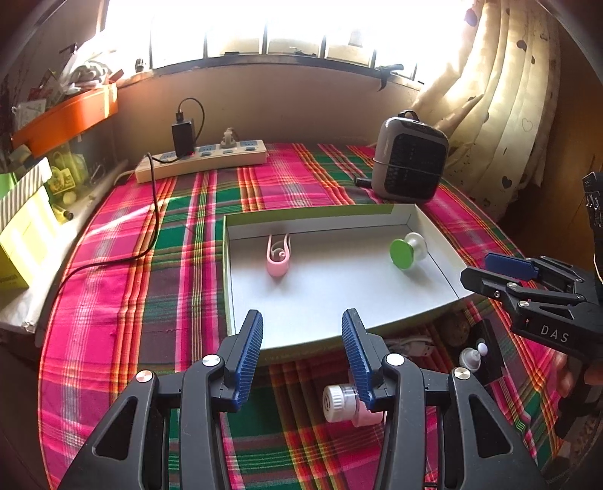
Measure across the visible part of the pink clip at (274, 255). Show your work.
True span ≈ 2.3 cm
Edges: (266, 255), (290, 255)
Apparent span = 290 - 266 = 24 px
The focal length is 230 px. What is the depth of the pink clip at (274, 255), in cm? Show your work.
Depth = focal length · true span / apparent span = 230 · 2.3 / 24 = 22.0 cm
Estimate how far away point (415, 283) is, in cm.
22.8
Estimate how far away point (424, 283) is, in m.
0.23
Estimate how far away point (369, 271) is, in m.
0.23
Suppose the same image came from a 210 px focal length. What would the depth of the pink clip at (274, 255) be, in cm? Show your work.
Depth = focal length · true span / apparent span = 210 · 2.3 / 24 = 20.1 cm
